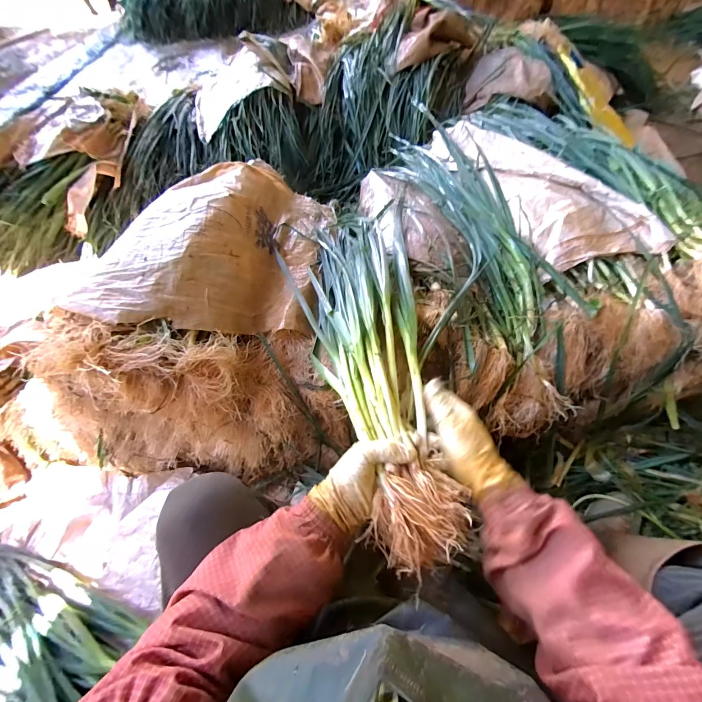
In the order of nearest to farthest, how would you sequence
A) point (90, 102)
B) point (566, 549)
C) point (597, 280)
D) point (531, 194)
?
point (566, 549), point (597, 280), point (531, 194), point (90, 102)

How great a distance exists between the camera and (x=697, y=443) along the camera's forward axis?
73.8 cm

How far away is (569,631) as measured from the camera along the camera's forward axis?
262mm

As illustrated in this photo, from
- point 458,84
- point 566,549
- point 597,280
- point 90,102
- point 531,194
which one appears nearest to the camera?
point 566,549

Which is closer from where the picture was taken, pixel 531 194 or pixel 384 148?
pixel 531 194

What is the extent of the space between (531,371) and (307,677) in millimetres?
515

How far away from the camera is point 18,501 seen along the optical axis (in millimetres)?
782

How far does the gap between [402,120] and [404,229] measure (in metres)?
0.639

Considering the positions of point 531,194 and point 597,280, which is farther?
point 531,194

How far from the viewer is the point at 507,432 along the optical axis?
594mm

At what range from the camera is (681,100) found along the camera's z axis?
5.254ft

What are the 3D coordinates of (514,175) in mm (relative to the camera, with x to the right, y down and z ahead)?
(325, -349, 653)

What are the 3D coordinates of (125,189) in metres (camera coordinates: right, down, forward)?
(-0.869, -0.622, 1.267)

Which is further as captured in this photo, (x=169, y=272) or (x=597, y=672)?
(x=169, y=272)

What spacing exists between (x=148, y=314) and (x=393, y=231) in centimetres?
49.0

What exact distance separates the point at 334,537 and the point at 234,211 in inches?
24.24

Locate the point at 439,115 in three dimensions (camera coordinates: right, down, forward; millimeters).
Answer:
(297, -786, 1094)

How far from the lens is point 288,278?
0.674 meters

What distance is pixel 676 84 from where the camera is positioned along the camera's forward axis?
5.431ft

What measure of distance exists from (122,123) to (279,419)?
1.612 m

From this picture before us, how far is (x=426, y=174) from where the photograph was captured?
2.667 feet

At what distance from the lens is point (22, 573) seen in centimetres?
69.2

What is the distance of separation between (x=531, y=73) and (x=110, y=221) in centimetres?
158.8
